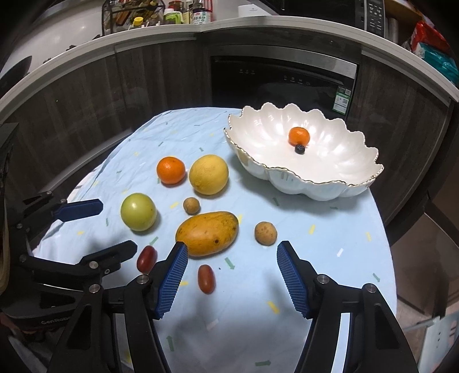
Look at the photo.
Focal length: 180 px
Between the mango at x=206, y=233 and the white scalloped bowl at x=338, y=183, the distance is 153 millimetres.
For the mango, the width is 46 millimetres.
